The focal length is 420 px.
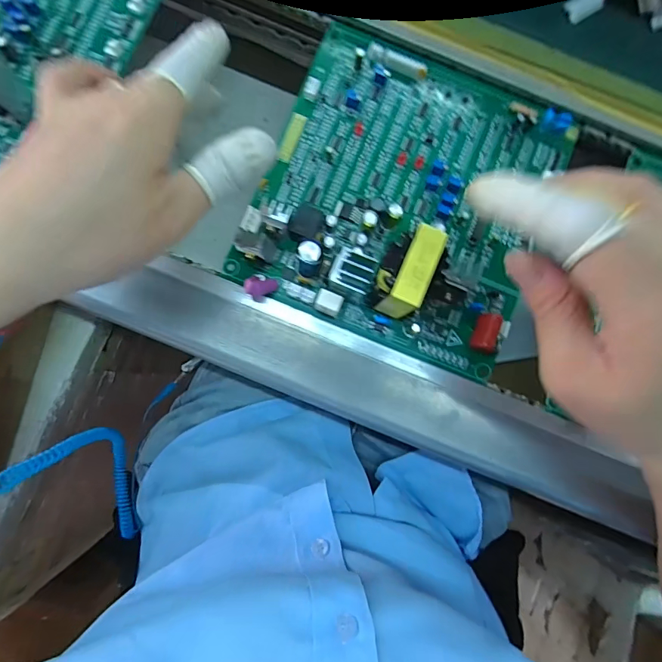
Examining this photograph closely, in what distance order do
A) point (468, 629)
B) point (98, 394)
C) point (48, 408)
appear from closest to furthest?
point (468, 629) → point (48, 408) → point (98, 394)

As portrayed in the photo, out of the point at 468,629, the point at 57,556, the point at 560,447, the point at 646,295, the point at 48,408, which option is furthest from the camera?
the point at 57,556

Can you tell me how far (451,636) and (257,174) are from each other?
0.778 ft

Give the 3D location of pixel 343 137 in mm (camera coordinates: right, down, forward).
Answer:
(8, -126, 272)

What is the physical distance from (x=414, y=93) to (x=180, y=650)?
0.326 metres

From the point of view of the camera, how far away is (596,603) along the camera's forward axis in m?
0.549

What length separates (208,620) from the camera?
0.182 meters

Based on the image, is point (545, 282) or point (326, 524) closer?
point (545, 282)

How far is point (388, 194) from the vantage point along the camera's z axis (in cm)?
26.9

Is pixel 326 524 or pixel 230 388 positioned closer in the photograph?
pixel 326 524

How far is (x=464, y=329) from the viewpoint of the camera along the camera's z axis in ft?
0.862

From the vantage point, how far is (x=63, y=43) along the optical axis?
26.7cm

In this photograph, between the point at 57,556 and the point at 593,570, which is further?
the point at 57,556

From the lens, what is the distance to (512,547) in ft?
1.467

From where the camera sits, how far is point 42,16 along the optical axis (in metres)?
0.271

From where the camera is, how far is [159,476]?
376 mm

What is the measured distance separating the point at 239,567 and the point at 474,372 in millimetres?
194

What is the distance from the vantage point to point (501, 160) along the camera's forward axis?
0.275 meters

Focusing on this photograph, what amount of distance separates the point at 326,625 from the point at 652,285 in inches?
7.46

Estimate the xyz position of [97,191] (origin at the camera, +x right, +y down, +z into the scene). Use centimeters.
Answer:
(-8.4, -5.0, 15.0)

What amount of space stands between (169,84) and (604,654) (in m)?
0.723

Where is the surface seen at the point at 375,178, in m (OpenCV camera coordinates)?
(0.029, -0.098, 0.270)

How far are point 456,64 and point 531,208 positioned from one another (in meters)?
0.195
